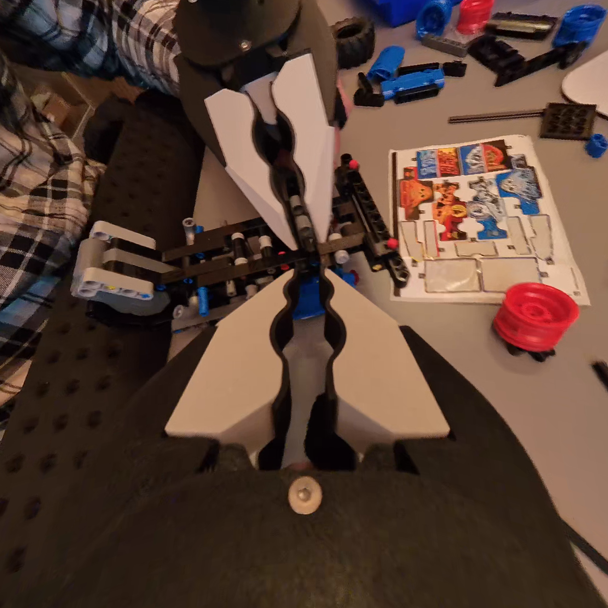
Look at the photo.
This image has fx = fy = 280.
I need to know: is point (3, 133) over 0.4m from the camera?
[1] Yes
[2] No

2

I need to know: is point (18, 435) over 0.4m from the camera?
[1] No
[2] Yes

1

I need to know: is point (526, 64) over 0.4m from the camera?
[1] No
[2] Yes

1

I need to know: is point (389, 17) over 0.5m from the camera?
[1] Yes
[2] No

2

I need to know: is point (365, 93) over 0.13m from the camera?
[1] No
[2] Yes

2

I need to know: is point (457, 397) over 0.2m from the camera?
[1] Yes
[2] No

2

